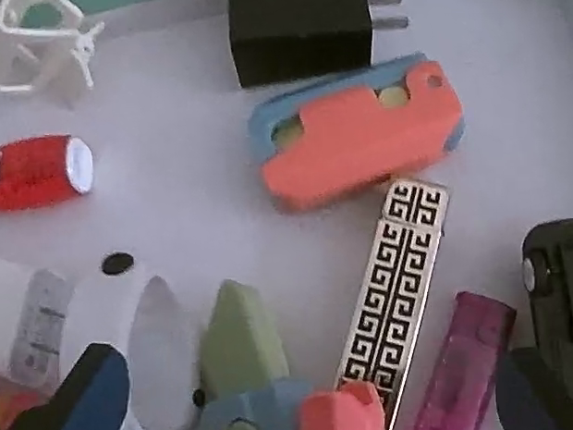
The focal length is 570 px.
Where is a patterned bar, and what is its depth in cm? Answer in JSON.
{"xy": [395, 295], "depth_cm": 16.5}
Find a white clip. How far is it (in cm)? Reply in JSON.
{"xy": [34, 45], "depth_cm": 19.1}
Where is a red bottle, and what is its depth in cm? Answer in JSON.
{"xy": [20, 175], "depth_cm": 19.2}
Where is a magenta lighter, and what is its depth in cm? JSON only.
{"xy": [450, 415], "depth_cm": 15.4}
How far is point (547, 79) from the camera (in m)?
0.205
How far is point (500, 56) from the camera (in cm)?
21.1
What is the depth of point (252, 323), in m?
0.160
